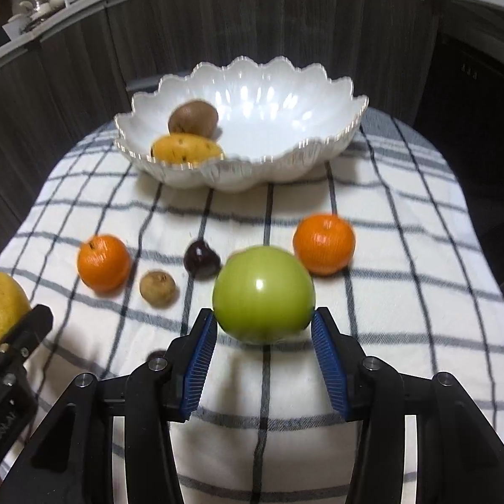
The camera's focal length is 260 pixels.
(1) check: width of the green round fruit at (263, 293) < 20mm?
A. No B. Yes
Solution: A. No
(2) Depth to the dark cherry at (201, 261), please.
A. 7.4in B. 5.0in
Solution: A. 7.4in
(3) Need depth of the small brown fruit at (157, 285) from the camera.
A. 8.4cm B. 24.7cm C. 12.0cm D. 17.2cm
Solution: D. 17.2cm
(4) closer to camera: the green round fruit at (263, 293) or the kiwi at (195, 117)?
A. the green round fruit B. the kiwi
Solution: A. the green round fruit
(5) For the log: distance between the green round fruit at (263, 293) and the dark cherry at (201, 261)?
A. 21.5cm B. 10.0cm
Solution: B. 10.0cm
